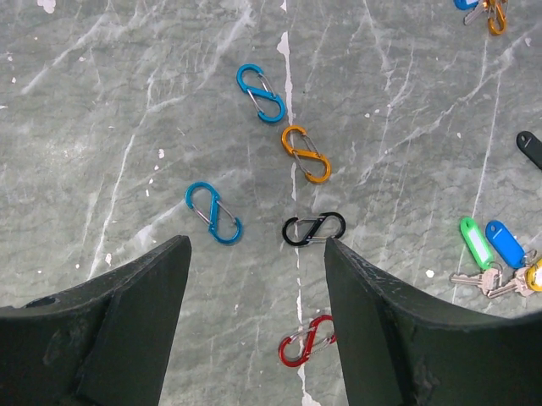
Question: Two claims: the black-tagged key near [529, 144] is to the left of the blue S-shaped clip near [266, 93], or the black-tagged key near [529, 144] is to the right of the blue S-shaped clip, from the camera's view. Which direction appears in the true claim: left or right?
Answer: right

Question: If you read the image row by row starting at the bottom edge, which of the blue S-shaped clip or the blue-tagged key near [501, 238] comes up first?
Answer: the blue-tagged key

Question: Quick one, camera's view: which side of the black-tagged key near [529, 144] is farther from the gripper, left or right?
Answer: right

Question: If the blue S-shaped clip is dragged toward the blue-tagged key near [501, 238], which side of the blue S-shaped clip leads, left or right?
Answer: right

Question: If the robot's rightward approach in the camera view was meant to end in line with the blue-tagged key near [501, 238], which error did it make, stopped short or overshot?
Answer: stopped short

